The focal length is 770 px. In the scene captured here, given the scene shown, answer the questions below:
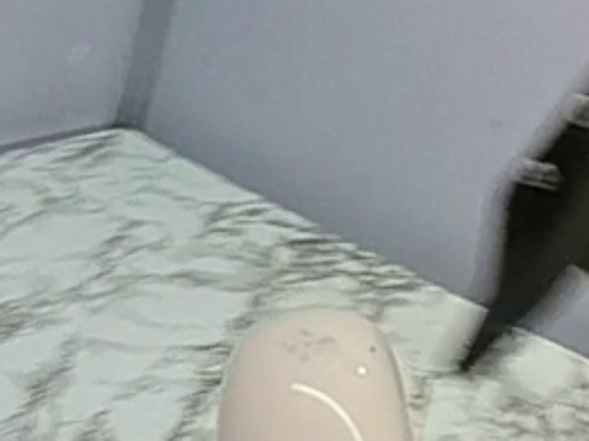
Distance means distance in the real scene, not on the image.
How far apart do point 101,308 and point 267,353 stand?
530 millimetres

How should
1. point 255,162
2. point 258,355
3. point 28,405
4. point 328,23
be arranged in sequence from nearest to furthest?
point 258,355, point 28,405, point 328,23, point 255,162

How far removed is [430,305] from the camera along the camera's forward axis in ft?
2.45

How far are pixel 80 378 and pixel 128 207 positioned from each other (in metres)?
0.27

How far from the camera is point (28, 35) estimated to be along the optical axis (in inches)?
30.65

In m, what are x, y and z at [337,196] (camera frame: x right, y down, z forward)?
(0.050, -0.028, 0.889)

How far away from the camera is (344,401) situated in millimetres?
73

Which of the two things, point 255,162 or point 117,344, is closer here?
point 117,344

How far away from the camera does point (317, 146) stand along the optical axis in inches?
34.90

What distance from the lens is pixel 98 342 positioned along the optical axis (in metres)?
0.55

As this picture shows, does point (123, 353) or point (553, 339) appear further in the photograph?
point (553, 339)

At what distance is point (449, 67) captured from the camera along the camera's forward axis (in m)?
0.79

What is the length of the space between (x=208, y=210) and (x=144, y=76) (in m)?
0.27

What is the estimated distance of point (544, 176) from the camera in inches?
6.42

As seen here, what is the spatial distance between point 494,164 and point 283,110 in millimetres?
260

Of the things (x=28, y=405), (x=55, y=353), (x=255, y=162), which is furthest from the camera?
(x=255, y=162)

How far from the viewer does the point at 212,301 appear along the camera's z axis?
0.64m

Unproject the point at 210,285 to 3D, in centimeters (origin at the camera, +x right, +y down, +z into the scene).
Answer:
(-7.3, 5.6, 66.3)

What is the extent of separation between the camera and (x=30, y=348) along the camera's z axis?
51.3cm

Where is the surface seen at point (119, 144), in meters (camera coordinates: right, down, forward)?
(-0.207, -0.088, 0.886)

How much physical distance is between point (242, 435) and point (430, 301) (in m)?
0.70

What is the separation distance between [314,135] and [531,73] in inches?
10.34

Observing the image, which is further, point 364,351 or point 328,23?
point 328,23
